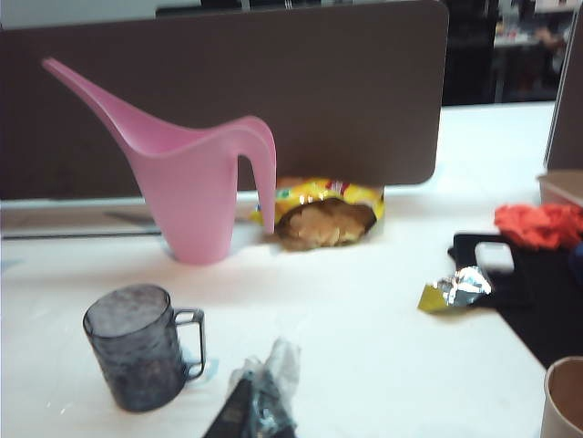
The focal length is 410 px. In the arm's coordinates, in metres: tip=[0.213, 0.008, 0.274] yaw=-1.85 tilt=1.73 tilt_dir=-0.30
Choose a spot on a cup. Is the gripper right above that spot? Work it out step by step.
Cup: at (137, 346)
Where the gripper would land: below the image
Error right in the image ≈ -0.145 m
Error up in the image ≈ 0.216 m
Image right, in the arm's axes = (cos(yaw), sin(yaw)) = (cos(-1.85), sin(-1.85)) = (-0.276, -0.961)
Image up, in the arm's axes = (-sin(yaw), cos(yaw)) = (0.961, -0.276)
Move = error right × image right + error up × image up = -0.145 × (-0.276, -0.961) + 0.216 × (0.961, -0.276) = (0.248, 0.080) m
Goal = tip + move = (0.213, 0.008) + (0.248, 0.080) = (0.461, 0.088) m
Distance to move = √(0.248² + 0.080²) = 0.261 m
Lined up (within 0.02 m)? 0.261 ≥ 0.02, so no
